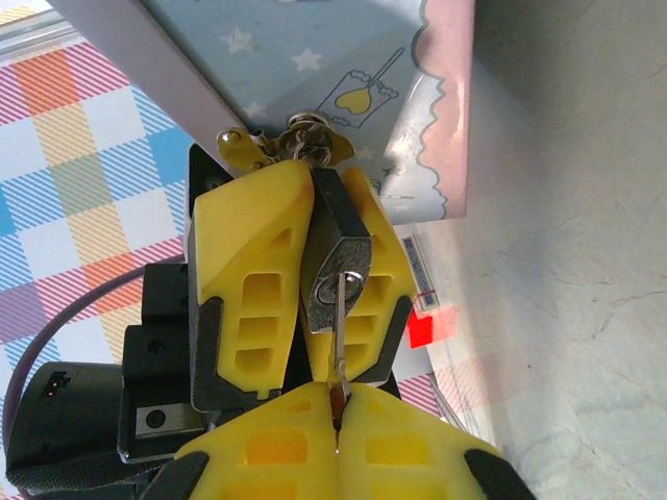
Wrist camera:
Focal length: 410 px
Out of the surface at [85, 245] and the surface at [196, 229], closest to the camera is the surface at [196, 229].
Comparing the surface at [454, 286] with the surface at [488, 310], the object at greater depth is the surface at [454, 286].
The surface at [666, 361] is at a depth of 12.9 centimetres.
Along the camera's viewing axis, the surface at [279, 297] is 10.3 centimetres out.
The surface at [488, 310] and the surface at [279, 297] sit about 22.2 centimetres from each other.
Measured from the camera, the surface at [276, 282] is 10.3 centimetres away.
